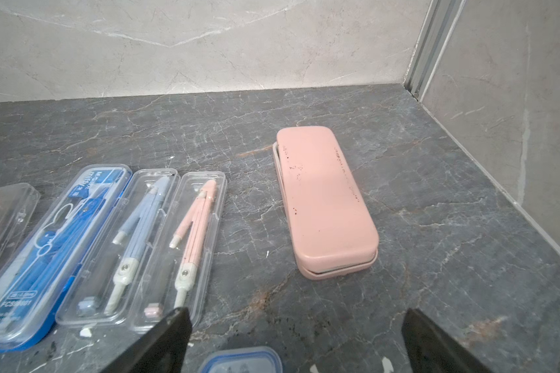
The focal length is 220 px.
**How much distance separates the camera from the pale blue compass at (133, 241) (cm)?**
19.1

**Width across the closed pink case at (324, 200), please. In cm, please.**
7.1

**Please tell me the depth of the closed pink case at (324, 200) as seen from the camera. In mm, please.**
200

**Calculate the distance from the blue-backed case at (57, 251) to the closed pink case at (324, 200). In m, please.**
0.225

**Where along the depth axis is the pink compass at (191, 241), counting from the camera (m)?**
0.193

